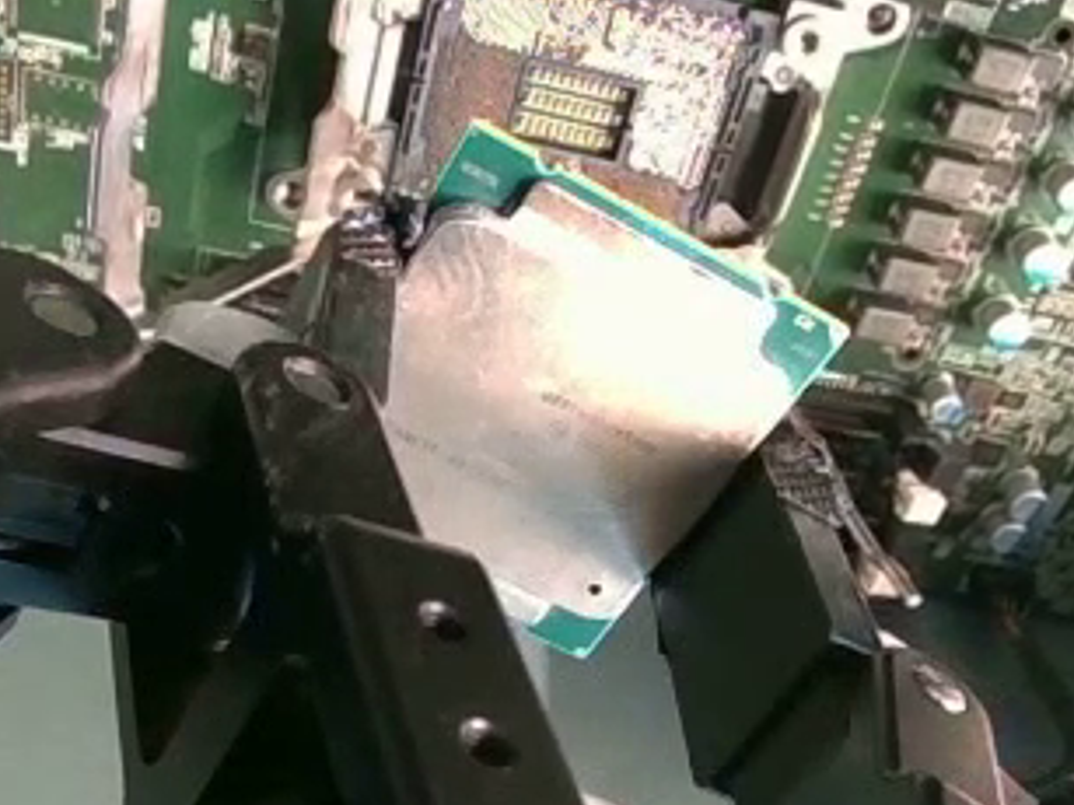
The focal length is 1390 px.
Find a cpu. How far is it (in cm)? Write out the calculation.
Pixel: (592, 400)
Edge pixels: (408, 253), (712, 500)
Apparent size = √((712 − 408)² + (500 − 253)²) = 392 px
True size ≈ 4.1 cm
Distance from the camera = focal length × true size / apparent size = 1390 × 4.1 / 392 = 14.5 cm
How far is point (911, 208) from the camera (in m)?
0.25
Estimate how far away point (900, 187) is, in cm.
25.6
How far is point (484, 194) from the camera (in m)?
0.14
